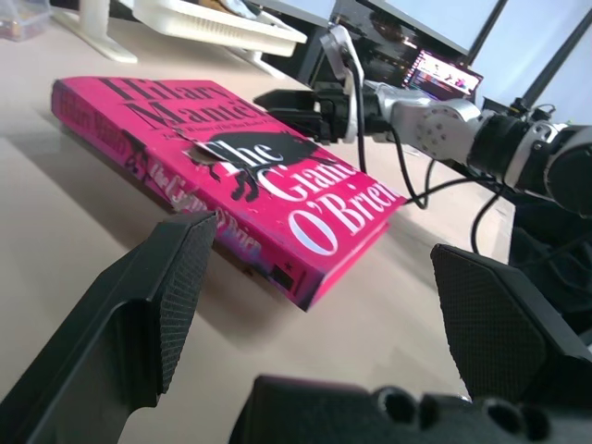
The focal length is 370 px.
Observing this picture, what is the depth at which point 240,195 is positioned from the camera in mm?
210

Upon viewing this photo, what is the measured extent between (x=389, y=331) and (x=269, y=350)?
82 mm

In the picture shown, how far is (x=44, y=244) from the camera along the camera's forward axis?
219mm

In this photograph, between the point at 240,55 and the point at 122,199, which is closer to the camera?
the point at 122,199

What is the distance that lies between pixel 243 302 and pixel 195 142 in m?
0.111

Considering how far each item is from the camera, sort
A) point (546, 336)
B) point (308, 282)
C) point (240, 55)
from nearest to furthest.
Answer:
point (546, 336), point (308, 282), point (240, 55)

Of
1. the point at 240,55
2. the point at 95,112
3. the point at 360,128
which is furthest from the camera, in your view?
the point at 240,55

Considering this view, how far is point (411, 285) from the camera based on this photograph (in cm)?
28.0

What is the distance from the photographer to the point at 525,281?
75 millimetres

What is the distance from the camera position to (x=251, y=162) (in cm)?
24.9

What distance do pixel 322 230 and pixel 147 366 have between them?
0.494 ft

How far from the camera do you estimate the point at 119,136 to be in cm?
23.1

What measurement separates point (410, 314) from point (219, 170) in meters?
0.161

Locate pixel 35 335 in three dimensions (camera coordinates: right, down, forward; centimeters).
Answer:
(-12.6, 5.4, 17.2)

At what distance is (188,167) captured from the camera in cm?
21.7

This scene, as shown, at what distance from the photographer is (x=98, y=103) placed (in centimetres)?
24.5

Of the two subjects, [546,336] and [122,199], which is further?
[122,199]

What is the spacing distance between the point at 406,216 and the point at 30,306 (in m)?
0.311

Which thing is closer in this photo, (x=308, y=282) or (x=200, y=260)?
(x=200, y=260)

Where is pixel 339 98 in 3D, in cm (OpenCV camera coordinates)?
(4.5, -13.2, 38.0)

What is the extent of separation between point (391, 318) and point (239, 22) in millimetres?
497

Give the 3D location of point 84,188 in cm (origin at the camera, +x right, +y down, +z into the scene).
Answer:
(-16.1, -2.7, 27.3)

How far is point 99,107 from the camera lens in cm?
24.0
